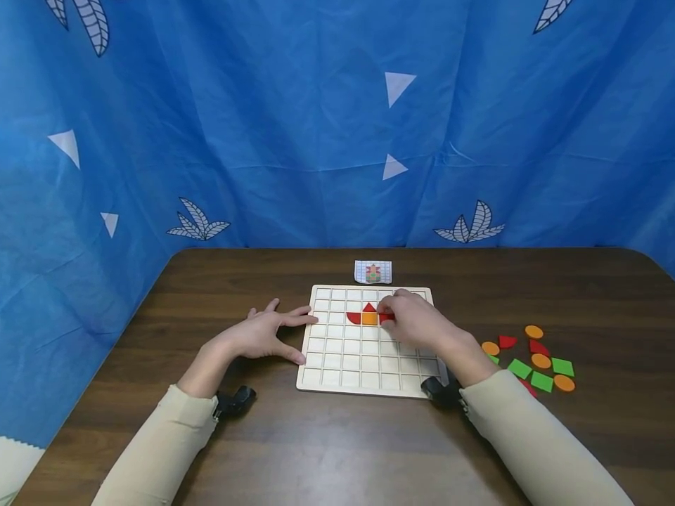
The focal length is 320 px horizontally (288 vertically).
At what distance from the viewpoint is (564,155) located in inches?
22.22

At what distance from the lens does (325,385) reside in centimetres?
48.4

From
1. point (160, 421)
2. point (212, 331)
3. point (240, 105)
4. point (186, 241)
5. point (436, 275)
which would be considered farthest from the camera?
point (186, 241)

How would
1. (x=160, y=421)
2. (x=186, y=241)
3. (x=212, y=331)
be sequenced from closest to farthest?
(x=160, y=421) < (x=212, y=331) < (x=186, y=241)

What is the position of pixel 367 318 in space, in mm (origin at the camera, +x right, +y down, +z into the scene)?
(52, 128, 572)

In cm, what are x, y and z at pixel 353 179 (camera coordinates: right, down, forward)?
(2.9, -14.8, 59.3)

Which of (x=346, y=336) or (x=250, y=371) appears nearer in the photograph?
(x=250, y=371)

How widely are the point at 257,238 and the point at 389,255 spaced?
29.6 cm

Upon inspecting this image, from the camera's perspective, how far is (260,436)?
435mm

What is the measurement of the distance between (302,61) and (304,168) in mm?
180

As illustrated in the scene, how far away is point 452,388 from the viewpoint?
450mm

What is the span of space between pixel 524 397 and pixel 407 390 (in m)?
0.151

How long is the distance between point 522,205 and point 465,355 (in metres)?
0.383

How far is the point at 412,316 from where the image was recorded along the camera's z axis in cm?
46.0

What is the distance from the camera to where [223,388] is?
0.467 metres

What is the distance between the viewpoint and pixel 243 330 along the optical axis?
1.517ft

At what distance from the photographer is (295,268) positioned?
2.221ft

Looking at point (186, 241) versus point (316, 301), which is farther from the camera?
point (186, 241)

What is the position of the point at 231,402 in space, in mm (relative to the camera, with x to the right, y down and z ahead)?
(-145, 227, 434)

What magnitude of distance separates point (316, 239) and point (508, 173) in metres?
0.388

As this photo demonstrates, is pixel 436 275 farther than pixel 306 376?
Yes

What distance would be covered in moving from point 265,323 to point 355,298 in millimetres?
189

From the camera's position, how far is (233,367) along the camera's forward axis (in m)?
0.502
